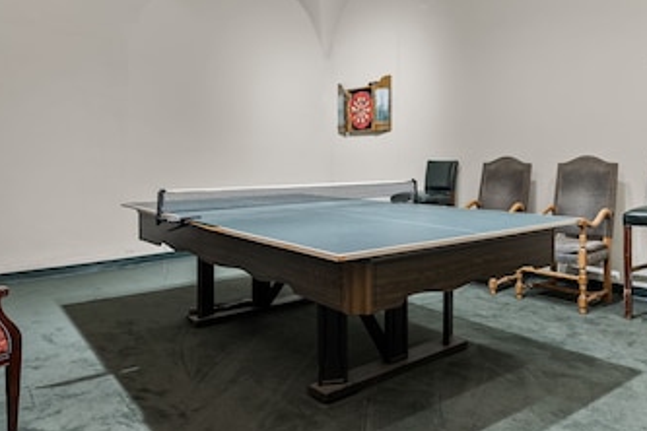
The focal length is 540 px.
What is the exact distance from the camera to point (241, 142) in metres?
6.79

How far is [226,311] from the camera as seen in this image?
4.03 meters

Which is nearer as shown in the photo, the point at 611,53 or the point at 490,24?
the point at 611,53

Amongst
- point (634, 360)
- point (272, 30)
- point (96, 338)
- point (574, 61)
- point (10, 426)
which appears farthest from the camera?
point (272, 30)

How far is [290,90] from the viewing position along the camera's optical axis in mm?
7060

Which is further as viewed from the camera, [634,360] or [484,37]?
[484,37]

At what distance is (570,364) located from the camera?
119 inches

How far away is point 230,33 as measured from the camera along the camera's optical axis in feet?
21.3

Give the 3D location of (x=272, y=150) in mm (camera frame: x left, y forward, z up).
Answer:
(620, 7028, 865)

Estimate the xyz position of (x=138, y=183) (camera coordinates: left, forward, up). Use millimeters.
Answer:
(1949, 6064, 378)

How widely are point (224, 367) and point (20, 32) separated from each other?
396 cm

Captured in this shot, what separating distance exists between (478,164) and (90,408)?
406cm

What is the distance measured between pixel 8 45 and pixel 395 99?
392 cm

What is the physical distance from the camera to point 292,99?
23.3ft

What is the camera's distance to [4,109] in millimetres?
5223

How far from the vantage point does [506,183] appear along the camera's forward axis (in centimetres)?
499

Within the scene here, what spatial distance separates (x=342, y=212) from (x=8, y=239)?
3.59 metres

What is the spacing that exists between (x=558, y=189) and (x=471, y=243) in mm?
2693

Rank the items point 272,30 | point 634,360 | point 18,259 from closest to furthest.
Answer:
point 634,360 < point 18,259 < point 272,30

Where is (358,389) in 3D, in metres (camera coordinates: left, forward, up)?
(-0.19, 2.78, -0.84)

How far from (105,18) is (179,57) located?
87 cm

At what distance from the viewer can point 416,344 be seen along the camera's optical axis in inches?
131

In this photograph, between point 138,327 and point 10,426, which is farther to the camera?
point 138,327
